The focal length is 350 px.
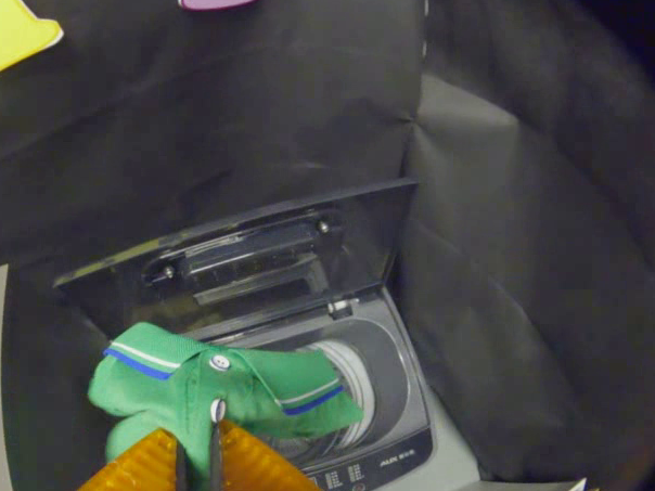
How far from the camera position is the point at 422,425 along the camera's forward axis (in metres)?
0.393

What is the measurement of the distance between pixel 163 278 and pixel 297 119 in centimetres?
50.3

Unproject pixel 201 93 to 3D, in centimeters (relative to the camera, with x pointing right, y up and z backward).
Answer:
(-18.3, 29.8, -50.7)

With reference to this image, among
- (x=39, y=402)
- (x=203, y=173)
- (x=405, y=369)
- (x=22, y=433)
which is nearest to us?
(x=22, y=433)

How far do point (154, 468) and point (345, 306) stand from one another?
1.321 feet

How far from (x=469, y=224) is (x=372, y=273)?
378mm

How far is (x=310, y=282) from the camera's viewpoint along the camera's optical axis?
403mm

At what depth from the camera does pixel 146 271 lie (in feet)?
0.899

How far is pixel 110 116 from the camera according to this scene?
17.21 inches

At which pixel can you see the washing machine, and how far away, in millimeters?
(367, 431), 414 millimeters

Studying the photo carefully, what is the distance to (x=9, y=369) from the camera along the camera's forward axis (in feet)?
0.572

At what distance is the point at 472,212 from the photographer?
0.689 metres

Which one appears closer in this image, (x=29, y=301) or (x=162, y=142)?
(x=29, y=301)

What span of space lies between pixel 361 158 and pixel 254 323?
54.7cm

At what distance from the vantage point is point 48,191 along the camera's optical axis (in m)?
0.457

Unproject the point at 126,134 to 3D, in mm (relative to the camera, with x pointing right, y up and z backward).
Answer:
(-311, 224, -484)

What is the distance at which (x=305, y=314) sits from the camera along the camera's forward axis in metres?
0.461

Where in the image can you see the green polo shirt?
(204, 400)

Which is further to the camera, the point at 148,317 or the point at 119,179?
the point at 119,179
